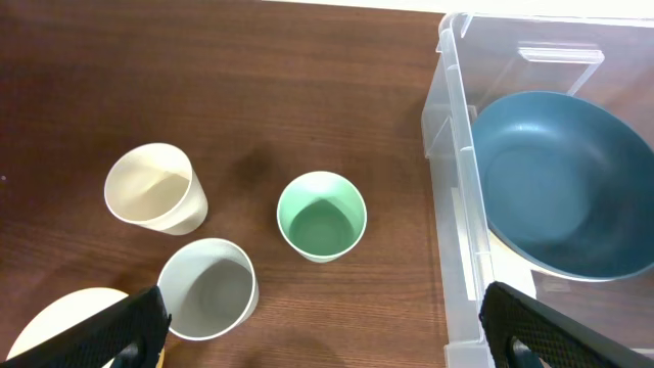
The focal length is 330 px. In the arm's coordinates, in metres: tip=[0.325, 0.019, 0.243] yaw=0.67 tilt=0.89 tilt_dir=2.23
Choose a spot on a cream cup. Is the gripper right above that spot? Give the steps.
Cream cup: at (153, 186)
Going straight down, the gripper lands at: (321, 327)
Gap right in the image ≈ -0.171 m
Gap up in the image ≈ 0.127 m
Image right, in the arm's axes = (cos(yaw), sin(yaw)) = (cos(0.67), sin(0.67)) = (0.784, 0.621)
Image up, in the arm's axes = (-sin(yaw), cos(yaw)) = (-0.621, 0.784)
Move = gap right * image right + gap up * image up = -0.171 * (0.784, 0.621) + 0.127 * (-0.621, 0.784) = (-0.213, -0.007) m
Goal = tip + move = (0.325, 0.019) + (-0.213, -0.007) = (0.112, 0.012) m
Distance to move = sqrt((-0.213)^2 + (-0.007)^2) = 0.213 m
Lined up (within 0.02 m)? 0.213 >= 0.02, so no
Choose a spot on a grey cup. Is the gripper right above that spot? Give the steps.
Grey cup: at (207, 288)
Going straight down, the gripper lands at: (321, 327)
Gap right in the image ≈ -0.116 m
Gap up in the image ≈ 0.034 m
Image right, in the arm's axes = (cos(yaw), sin(yaw)) = (cos(0.67), sin(0.67)) = (0.784, 0.621)
Image up, in the arm's axes = (-sin(yaw), cos(yaw)) = (-0.621, 0.784)
Move = gap right * image right + gap up * image up = -0.116 * (0.784, 0.621) + 0.034 * (-0.621, 0.784) = (-0.112, -0.045) m
Goal = tip + move = (0.325, 0.019) + (-0.112, -0.045) = (0.213, -0.026) m
Distance to move = sqrt((-0.112)^2 + (-0.045)^2) = 0.121 m
Lined up (within 0.02 m)? 0.121 >= 0.02, so no
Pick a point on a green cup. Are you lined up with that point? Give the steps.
Green cup: at (321, 216)
Going straight down, the gripper lands at: (321, 327)
Gap right in the image ≈ -0.002 m
Gap up in the image ≈ 0.110 m
Image right, in the arm's axes = (cos(yaw), sin(yaw)) = (cos(0.67), sin(0.67)) = (0.784, 0.621)
Image up, in the arm's axes = (-sin(yaw), cos(yaw)) = (-0.621, 0.784)
Move = gap right * image right + gap up * image up = -0.002 * (0.784, 0.621) + 0.110 * (-0.621, 0.784) = (-0.070, 0.085) m
Goal = tip + move = (0.325, 0.019) + (-0.070, 0.085) = (0.255, 0.104) m
Distance to move = sqrt((-0.070)^2 + 0.085^2) = 0.110 m
Lined up (within 0.02 m)? 0.110 >= 0.02, so no
